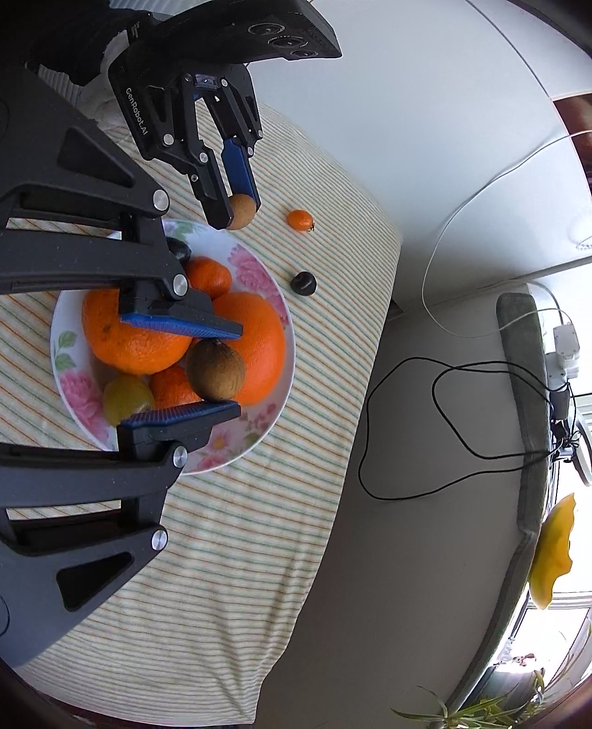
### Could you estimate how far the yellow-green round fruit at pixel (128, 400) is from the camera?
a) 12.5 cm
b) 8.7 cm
a)

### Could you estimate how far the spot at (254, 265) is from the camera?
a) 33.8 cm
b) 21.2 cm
b)

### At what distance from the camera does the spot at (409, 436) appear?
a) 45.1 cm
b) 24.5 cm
a)

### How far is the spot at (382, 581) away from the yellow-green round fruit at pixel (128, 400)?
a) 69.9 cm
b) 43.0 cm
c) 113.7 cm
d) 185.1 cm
b)

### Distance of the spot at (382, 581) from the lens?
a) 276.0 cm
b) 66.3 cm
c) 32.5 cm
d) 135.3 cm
c)

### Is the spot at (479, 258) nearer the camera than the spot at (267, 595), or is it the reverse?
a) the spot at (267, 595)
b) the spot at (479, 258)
a)

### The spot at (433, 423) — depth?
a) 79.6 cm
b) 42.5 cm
b)

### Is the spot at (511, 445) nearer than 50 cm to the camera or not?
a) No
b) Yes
b)

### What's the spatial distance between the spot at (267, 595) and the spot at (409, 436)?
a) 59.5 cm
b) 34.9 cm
b)

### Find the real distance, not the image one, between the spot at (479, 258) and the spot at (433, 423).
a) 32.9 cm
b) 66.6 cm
a)

